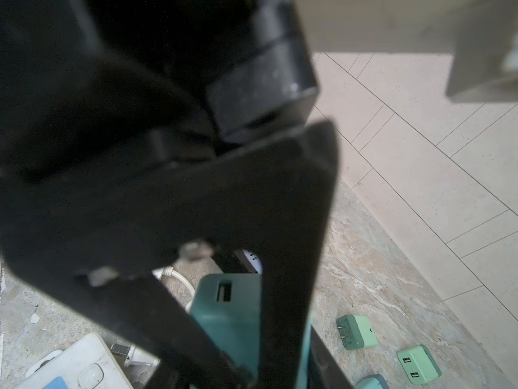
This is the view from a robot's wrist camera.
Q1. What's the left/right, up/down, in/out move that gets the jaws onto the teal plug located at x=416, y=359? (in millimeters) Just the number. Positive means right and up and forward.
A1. [+269, -252, +136]

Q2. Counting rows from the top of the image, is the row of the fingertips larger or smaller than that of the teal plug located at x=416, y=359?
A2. smaller

